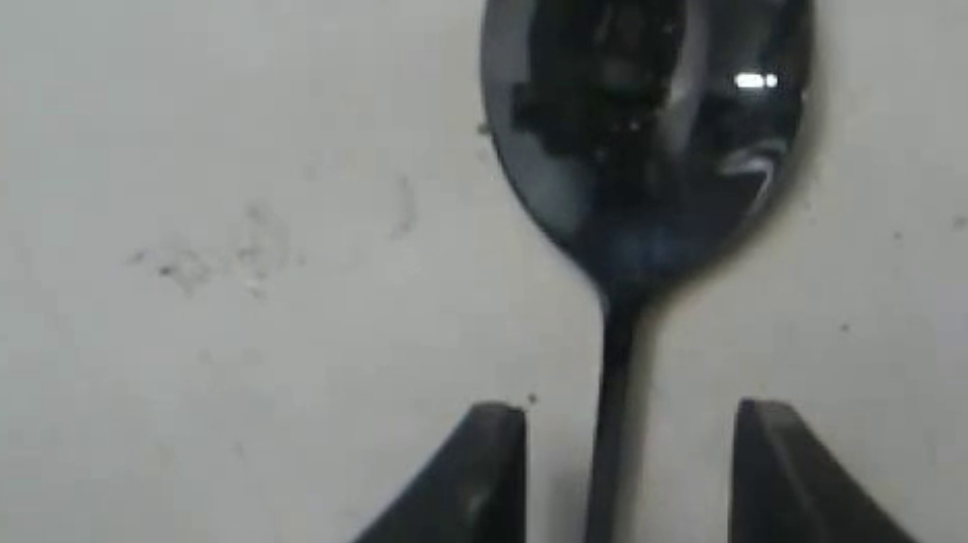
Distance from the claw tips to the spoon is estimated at 5.3 cm.
